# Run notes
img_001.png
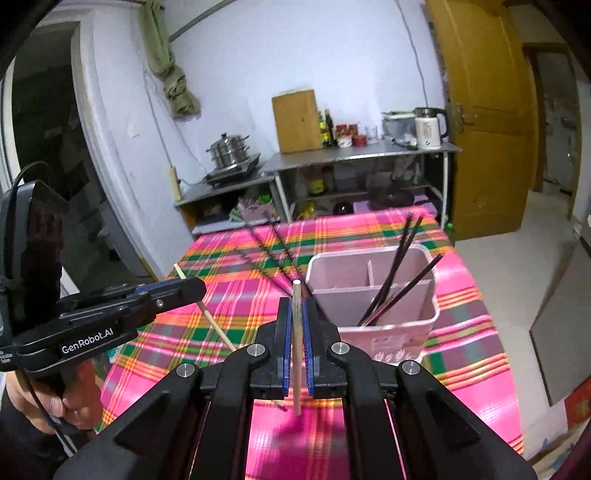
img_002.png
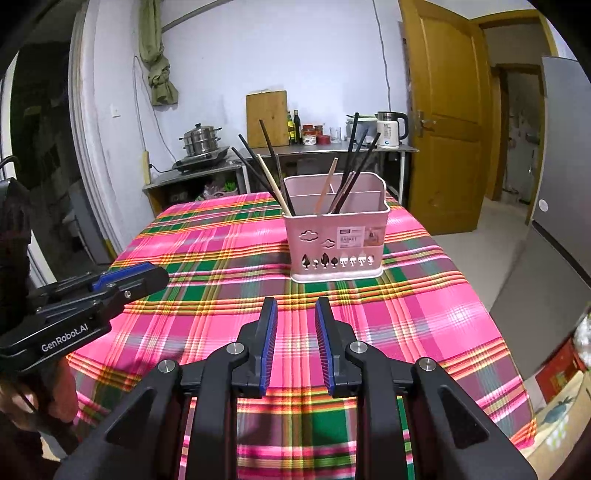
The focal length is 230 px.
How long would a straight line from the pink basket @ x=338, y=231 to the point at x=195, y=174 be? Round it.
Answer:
1.3 metres
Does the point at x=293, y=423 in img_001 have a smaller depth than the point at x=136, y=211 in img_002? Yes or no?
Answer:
yes
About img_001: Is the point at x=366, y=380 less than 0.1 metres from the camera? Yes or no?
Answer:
yes
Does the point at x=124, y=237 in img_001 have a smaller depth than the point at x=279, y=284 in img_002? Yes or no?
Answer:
no
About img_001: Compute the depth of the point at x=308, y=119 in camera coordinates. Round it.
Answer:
1.4 metres
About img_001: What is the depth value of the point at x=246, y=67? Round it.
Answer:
1.2 metres
